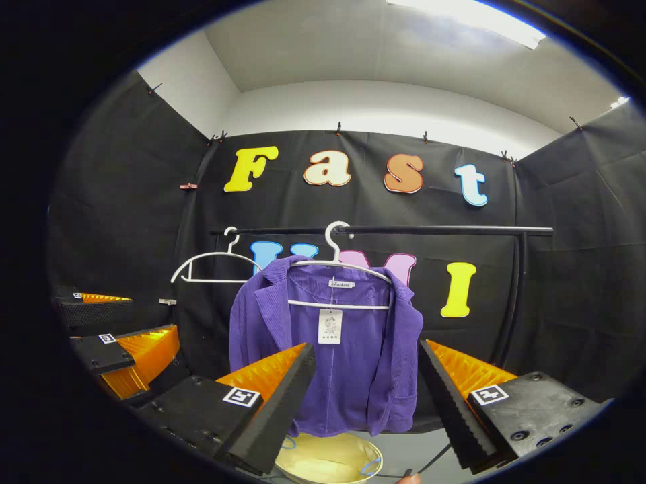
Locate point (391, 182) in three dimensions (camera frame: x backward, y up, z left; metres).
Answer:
(-0.999, 0.343, -0.332)

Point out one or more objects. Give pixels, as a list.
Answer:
- empty hanger (212,266)
- pale yellow hamper (326,461)

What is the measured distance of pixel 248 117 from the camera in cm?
125.1

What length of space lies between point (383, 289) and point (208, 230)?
3.109 feet

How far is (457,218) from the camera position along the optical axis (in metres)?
0.907

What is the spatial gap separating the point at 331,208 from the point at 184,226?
803 mm

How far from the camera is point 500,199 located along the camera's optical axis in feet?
2.913

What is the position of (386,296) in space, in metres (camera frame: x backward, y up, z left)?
(-0.454, -0.141, -0.140)

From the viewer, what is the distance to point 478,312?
776 mm

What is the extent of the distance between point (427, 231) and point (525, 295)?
0.949m

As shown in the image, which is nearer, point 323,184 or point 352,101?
point 323,184

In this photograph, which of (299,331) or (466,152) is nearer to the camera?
(299,331)

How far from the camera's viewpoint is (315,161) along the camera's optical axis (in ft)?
3.527

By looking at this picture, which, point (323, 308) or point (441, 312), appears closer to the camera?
point (323, 308)

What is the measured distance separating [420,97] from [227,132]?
157.3 cm

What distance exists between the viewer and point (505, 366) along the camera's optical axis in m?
0.606

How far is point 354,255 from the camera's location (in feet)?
3.103

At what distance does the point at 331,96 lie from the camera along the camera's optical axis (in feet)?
4.407
